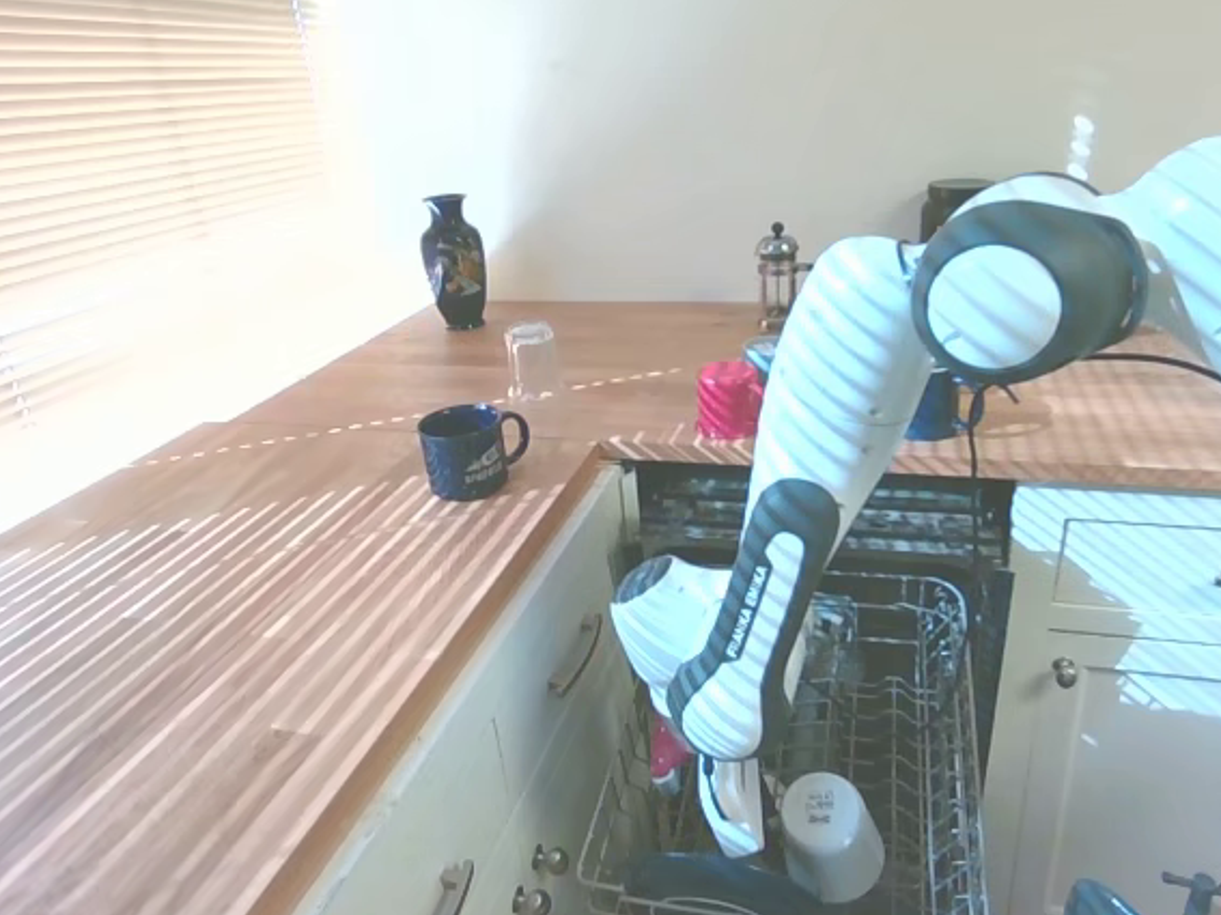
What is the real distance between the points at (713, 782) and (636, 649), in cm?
13.5
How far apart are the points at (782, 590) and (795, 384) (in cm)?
15.3
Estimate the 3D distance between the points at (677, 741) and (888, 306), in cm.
47.1
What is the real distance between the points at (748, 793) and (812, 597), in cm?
27.9
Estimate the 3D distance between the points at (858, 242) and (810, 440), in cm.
14.4
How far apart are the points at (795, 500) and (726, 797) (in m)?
0.316
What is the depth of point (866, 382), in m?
0.598
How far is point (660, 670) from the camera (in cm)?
77.7
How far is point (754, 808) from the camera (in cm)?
80.1
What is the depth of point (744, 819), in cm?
76.0
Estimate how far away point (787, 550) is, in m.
0.623
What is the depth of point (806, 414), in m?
0.621
